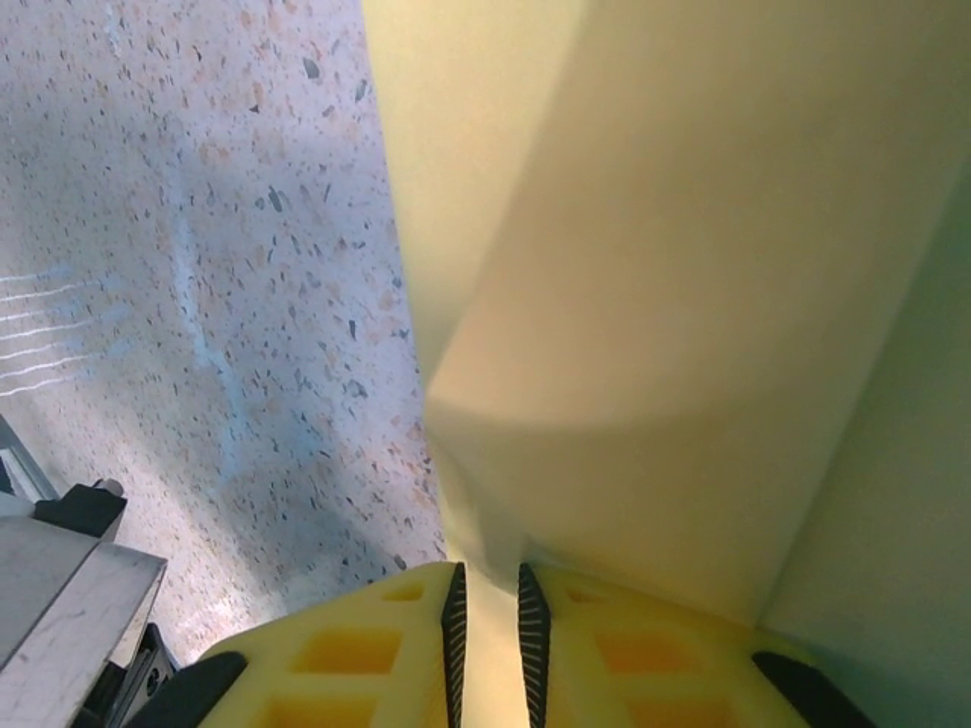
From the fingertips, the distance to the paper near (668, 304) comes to 5 centimetres.
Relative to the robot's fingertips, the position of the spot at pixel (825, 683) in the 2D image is lower.
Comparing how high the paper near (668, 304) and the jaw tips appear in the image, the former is higher.
